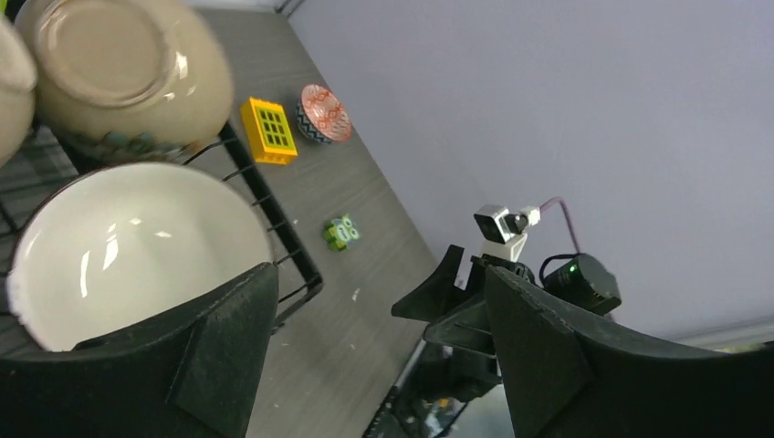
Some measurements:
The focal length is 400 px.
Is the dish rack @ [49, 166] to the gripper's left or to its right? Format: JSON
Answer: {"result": "left"}
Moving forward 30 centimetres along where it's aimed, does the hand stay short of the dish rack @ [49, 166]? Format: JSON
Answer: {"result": false}
